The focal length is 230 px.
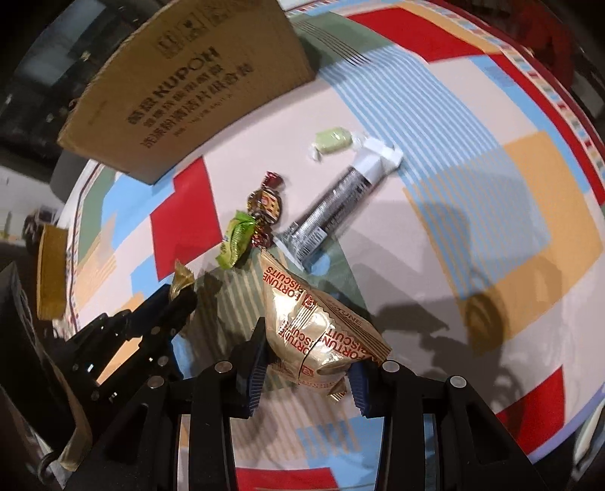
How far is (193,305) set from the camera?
0.158 m

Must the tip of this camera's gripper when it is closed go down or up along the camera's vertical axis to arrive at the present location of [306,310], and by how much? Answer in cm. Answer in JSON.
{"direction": "up", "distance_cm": 1.8}

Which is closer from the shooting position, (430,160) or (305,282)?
(305,282)

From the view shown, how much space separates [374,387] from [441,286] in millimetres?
88

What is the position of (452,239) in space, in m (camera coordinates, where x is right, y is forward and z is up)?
(0.094, 0.128, 0.013)

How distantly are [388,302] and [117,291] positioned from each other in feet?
1.060

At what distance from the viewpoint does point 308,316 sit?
0.086 metres

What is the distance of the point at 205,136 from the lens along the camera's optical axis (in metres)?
0.203

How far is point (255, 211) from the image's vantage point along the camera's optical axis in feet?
0.513

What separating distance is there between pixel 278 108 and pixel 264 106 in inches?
0.75

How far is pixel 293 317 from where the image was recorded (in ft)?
0.288

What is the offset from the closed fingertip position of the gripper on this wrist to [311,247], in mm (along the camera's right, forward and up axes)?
(2, 16, 44)

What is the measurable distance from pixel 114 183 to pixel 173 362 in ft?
1.267

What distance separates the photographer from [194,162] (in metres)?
0.212

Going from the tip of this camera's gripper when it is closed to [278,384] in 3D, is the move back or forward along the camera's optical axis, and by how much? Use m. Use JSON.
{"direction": "forward", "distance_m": 0.022}

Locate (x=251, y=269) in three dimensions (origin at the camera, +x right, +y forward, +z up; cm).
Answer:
(-4.0, 17.1, -0.7)

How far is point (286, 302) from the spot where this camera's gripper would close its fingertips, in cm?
4.5

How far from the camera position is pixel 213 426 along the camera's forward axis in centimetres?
4.7

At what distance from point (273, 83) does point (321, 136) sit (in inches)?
3.32

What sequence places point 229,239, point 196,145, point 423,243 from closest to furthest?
point 423,243
point 229,239
point 196,145

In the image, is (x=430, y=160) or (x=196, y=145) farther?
(x=196, y=145)

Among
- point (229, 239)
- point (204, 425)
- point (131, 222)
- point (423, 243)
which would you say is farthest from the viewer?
point (131, 222)

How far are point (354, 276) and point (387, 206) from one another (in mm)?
51

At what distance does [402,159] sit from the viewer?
145 mm

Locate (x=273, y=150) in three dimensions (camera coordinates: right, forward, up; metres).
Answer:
(-0.027, 0.181, 0.093)

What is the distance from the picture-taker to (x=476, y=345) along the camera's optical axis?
4.45 inches

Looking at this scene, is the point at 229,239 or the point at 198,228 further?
the point at 198,228
